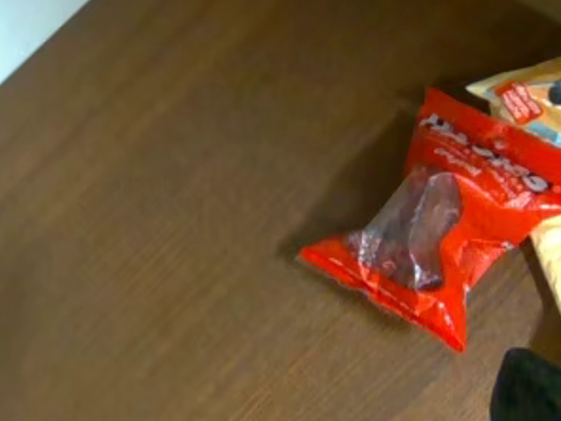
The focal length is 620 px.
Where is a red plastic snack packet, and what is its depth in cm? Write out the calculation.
Pixel: (493, 181)
Endpoints: (379, 305), (518, 128)
Apparent size = √((518 - 379)² + (305 - 128)²) = 225 px
True size ≈ 13.5 cm
Depth = focal length × true size / apparent size = 620 × 13.5 / 225 = 37.2 cm
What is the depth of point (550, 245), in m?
0.370
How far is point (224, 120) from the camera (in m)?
0.487
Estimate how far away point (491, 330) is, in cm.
37.4
